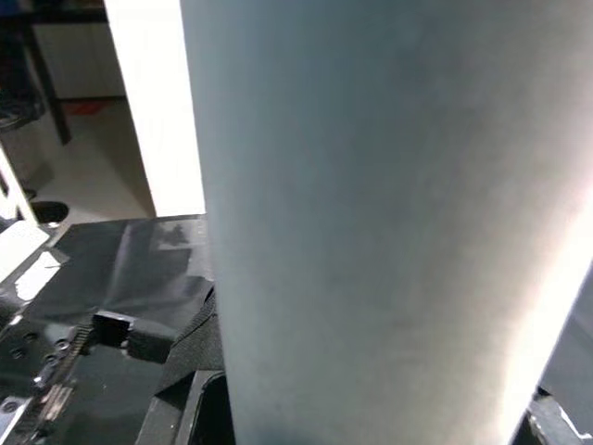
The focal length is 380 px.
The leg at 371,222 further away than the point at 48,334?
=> nope
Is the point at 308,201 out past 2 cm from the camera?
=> yep
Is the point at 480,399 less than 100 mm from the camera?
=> yep
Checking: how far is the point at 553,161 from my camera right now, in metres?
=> 0.04 m
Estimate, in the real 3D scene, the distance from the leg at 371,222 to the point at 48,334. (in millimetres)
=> 219 mm
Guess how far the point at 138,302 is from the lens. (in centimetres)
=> 32 cm
